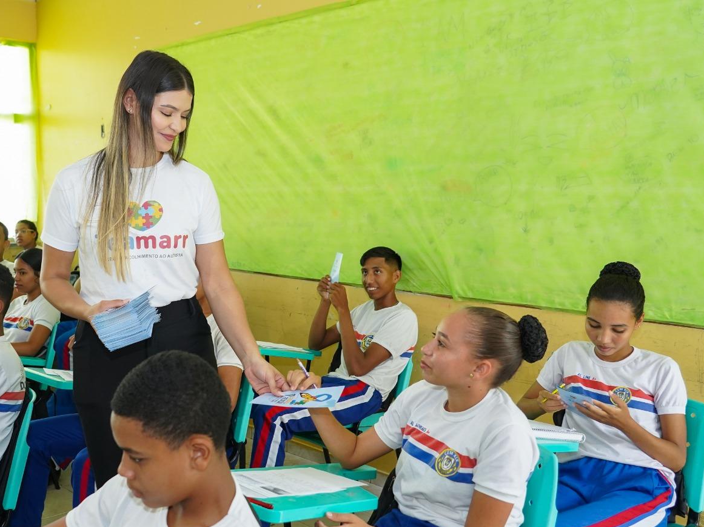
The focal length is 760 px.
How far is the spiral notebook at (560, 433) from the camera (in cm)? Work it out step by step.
Opposite edges: (532, 430), (584, 437)
Actual size ≈ 14.5 cm
Size in pixels = √((584 − 532)² + (437 − 430)²) = 52 px
Distance = focal length × actual size / size in pixels = 760 × 14.5 / 52 = 211.9 cm
